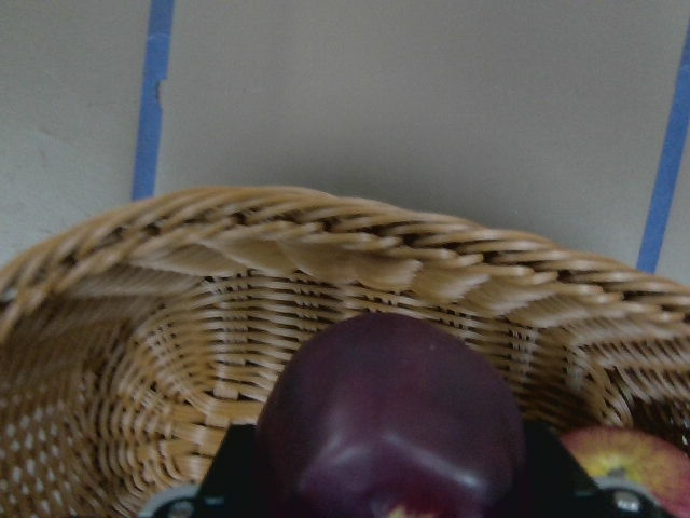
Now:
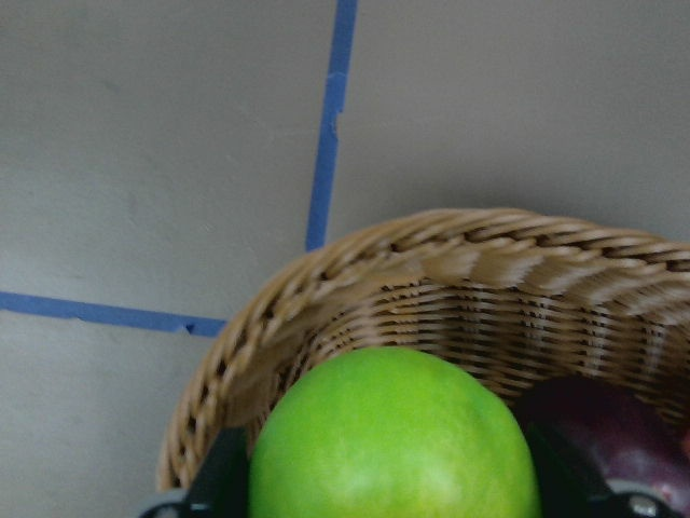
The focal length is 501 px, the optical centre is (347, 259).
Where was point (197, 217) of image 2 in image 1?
[8, 196]
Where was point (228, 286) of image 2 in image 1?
hidden
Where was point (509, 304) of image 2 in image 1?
[352, 300]
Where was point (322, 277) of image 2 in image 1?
[72, 265]
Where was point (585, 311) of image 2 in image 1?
[442, 310]
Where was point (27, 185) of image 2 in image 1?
out of view
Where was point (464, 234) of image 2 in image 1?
[236, 217]
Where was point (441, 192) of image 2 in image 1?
[282, 172]
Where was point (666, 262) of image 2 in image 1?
[482, 254]
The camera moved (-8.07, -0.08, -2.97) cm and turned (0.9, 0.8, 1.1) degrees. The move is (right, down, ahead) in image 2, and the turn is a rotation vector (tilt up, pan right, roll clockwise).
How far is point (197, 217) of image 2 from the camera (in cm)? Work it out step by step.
Match in image 1: (8, 196)
Lens distortion: small
Without the rotation = (8, 196) rotated by (-0.9, -0.8, -1.1) degrees = (-3, 210)
Shift in x = -3 − 197 = -200 px
Pixels from centre = -3 − 347 = -350 px
Depth = (focal length × move right − pixels from centre × move ahead) / shift = (501 × (-8.07) − (-350) × (-2.97)) / (-200) = (-4043.07 − 1039.5) / (-200) = -5082.57 / (-200) = 25.4 cm
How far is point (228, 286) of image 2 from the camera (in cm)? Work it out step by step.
Match in image 1: hidden, so can't triangulate
Depth by eye ≈ 25.7 cm
